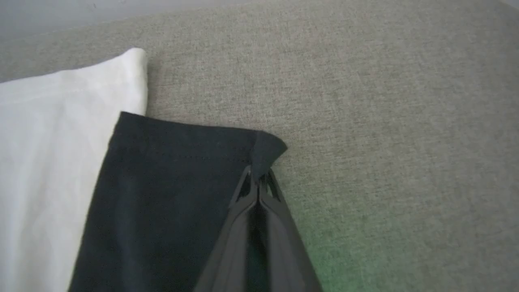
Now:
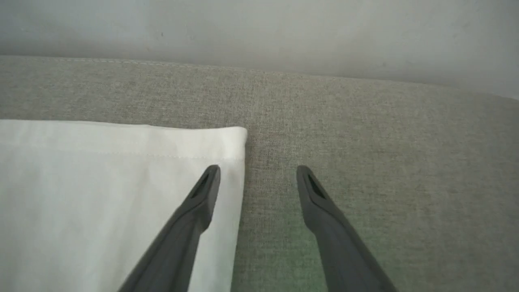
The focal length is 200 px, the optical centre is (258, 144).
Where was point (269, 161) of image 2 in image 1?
[174, 78]
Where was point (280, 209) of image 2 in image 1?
[185, 115]
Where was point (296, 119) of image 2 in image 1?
[202, 38]
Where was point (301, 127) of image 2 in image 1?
[206, 44]
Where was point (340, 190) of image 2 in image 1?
[244, 90]
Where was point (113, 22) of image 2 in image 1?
[44, 1]
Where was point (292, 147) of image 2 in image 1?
[197, 61]
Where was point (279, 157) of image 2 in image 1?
[184, 73]
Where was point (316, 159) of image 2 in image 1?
[220, 68]
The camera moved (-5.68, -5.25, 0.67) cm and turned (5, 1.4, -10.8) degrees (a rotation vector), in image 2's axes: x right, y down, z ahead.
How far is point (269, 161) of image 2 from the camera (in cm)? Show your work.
Same point in image 1: (174, 78)
Lens distortion: small
Without the rotation = (174, 78) rotated by (-5, -1.4, 10.8) degrees = (183, 82)
Disparity in x = 183 − 269 = -86 px
Pixels from centre = 183 − 258 = -75 px
Depth = (focal length × move right − pixels from centre × move ahead) ÷ disparity = (200 × (-5.68) − (-75) × 0.67) ÷ (-86) = (-1136 − (-50.25)) ÷ (-86) = -1085.75 ÷ (-86) = 12.6 cm
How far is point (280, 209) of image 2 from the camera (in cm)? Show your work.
Same point in image 1: (185, 115)
Lens distortion: small
Without the rotation = (185, 115) rotated by (-5, -1.4, 10.8) degrees = (185, 119)
Disparity in x = 185 − 280 = -95 px
Pixels from centre = 185 − 258 = -73 px
Depth = (focal length × move right − pixels from centre × move ahead) ÷ disparity = (200 × (-5.68) − (-73) × 0.67) ÷ (-95) = (-1136 − (-48.91)) ÷ (-95) = -1087.09 ÷ (-95) = 11.4 cm
